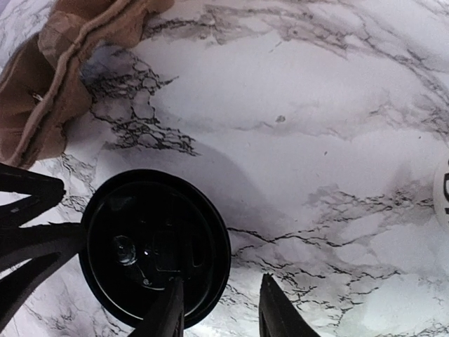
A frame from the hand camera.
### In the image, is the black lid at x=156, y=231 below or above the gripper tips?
above

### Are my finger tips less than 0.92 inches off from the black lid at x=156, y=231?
nope

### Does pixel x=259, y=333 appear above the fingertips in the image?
nope

